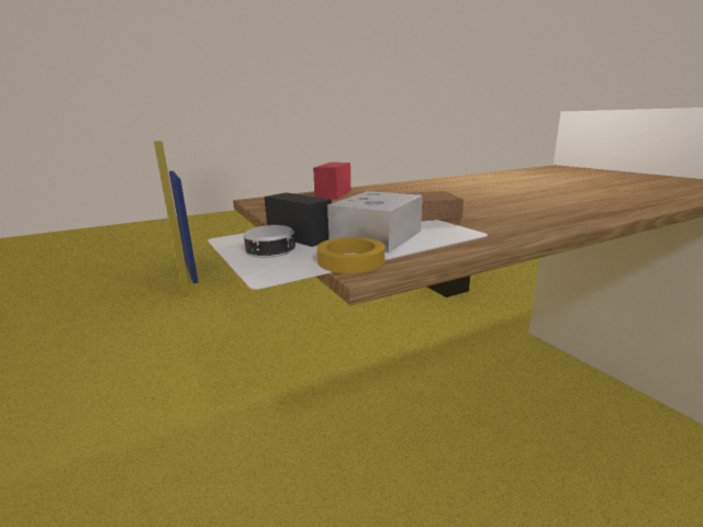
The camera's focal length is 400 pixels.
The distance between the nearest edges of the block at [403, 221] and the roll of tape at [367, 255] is 0.3 in.
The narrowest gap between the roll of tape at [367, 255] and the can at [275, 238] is 2.2 in.
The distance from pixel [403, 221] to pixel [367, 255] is 5.8 in.
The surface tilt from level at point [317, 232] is 90 deg.
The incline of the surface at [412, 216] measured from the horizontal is 90 deg.
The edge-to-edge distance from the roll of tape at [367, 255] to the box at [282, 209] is 1.9 in.
